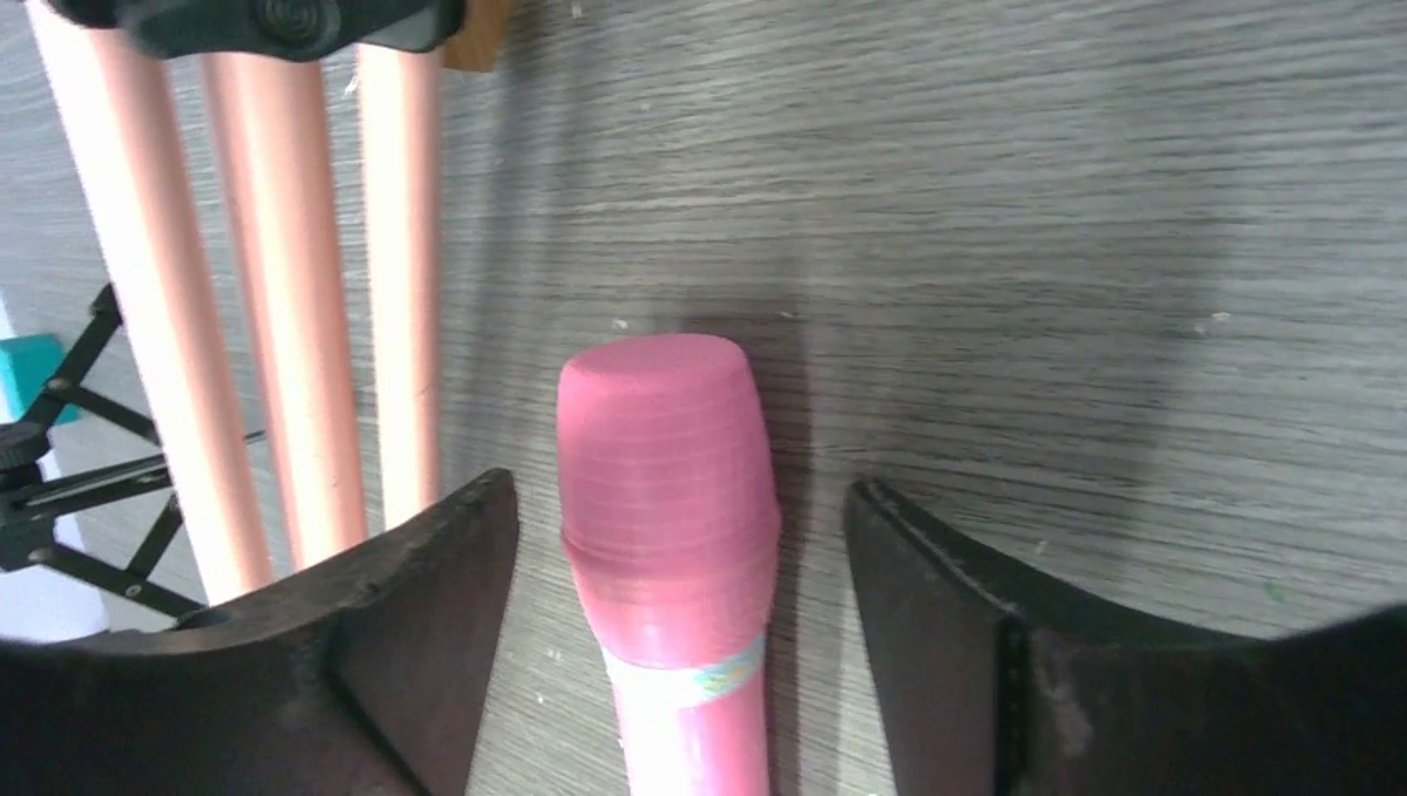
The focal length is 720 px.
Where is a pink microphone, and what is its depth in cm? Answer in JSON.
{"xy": [671, 514], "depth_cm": 12.8}
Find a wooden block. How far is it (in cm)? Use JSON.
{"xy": [481, 33], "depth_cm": 16.7}
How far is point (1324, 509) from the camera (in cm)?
10.7
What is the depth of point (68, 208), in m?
0.36
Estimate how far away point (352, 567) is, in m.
0.09
